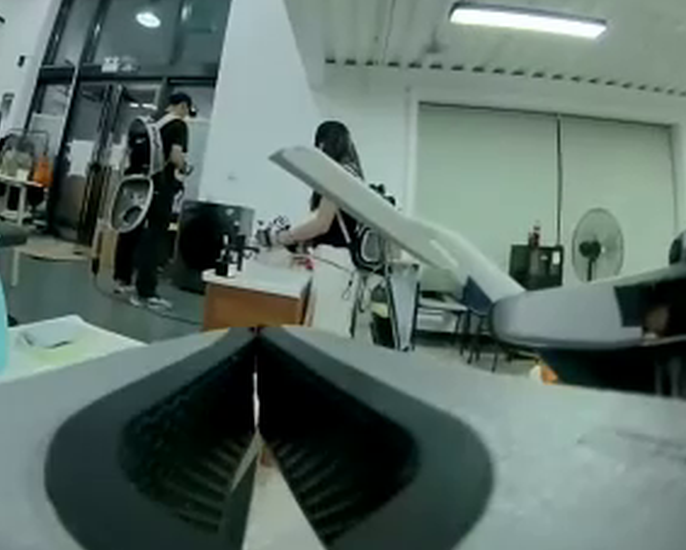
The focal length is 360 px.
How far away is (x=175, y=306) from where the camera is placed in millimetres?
2634

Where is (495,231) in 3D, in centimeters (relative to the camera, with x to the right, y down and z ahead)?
(168.4, -41.4, 406.8)

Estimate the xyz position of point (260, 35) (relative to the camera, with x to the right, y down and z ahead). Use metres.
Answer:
(-0.916, -2.847, 3.657)

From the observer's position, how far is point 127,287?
8.735ft

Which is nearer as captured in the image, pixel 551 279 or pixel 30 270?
pixel 30 270

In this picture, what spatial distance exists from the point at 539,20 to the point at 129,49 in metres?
5.05

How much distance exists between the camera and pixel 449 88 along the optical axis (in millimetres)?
3763

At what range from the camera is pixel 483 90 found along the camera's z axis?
3779 mm

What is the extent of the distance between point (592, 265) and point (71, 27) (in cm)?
770.9

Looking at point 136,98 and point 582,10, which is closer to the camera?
point 582,10

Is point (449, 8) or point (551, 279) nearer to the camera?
point (449, 8)

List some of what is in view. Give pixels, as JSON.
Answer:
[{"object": "squeegee", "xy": [393, 224]}]

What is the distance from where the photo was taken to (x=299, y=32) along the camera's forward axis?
2.59 m

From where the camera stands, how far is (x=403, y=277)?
3538 millimetres

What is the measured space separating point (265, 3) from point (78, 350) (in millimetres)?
4672

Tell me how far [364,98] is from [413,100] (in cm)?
54.3

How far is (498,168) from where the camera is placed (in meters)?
4.00

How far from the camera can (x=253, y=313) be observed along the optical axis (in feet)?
4.91
